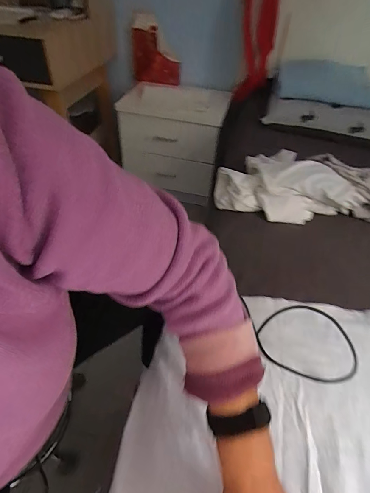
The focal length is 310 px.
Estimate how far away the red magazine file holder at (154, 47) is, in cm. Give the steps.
Endpoints: (151, 14), (155, 84)
True size ≈ 32.8 cm
Size in pixels = √((155 - 151)² + (84 - 14)²) = 70 px
Depth = focal length · true size / size in pixels = 310 · 32.8 / 70 = 145.3 cm
